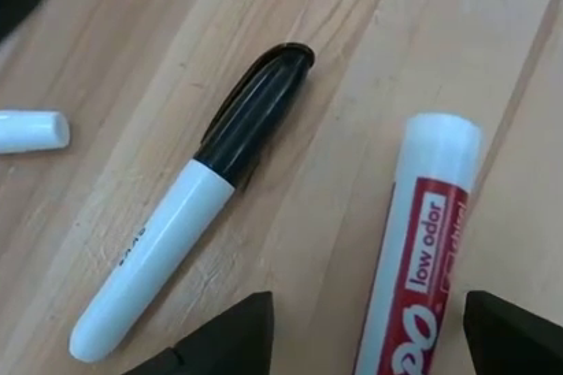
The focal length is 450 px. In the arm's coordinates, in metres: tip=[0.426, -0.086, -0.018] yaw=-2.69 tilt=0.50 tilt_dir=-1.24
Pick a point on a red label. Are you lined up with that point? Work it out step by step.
Red label: at (410, 315)
Where the gripper would land: (374, 314)
Error right in the picture ~ 0.004 m
Error up in the picture ~ 0.000 m
Picture right, in the arm's axes = (cos(yaw), sin(yaw)) = (cos(-2.69), sin(-2.69)) = (-0.900, -0.436)
Picture up, in the arm's axes = (-sin(yaw), cos(yaw)) = (0.436, -0.900)
Move = error right * picture right + error up * picture up = 0.004 * (-0.900, -0.436) + 0.000 * (0.436, -0.900) = (-0.004, -0.002) m
Goal = tip + move = (0.426, -0.086) + (-0.004, -0.002) = (0.422, -0.088) m
Length of the move = sqrt((-0.004)**2 + (-0.002)**2) = 0.004 m
Lined up (within 0.02 m)? 0.004 < 0.02, so yes
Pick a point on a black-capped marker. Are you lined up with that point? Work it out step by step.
Black-capped marker: at (188, 204)
Where the gripper would land: (374, 314)
Error right in the picture ~ -0.042 m
Error up in the picture ~ 0.024 m
Picture right, in the arm's axes = (cos(yaw), sin(yaw)) = (cos(-2.69), sin(-2.69)) = (-0.900, -0.436)
Picture up, in the arm's axes = (-sin(yaw), cos(yaw)) = (0.436, -0.900)
Move = error right * picture right + error up * picture up = -0.042 * (-0.900, -0.436) + 0.024 * (0.436, -0.900) = (0.048, -0.003) m
Goal = tip + move = (0.426, -0.086) + (0.048, -0.003) = (0.474, -0.089) m
Length of the move = sqrt(0.048**2 + (-0.003)**2) = 0.048 m
Lined up (within 0.02 m)? 0.048 >= 0.02, so no
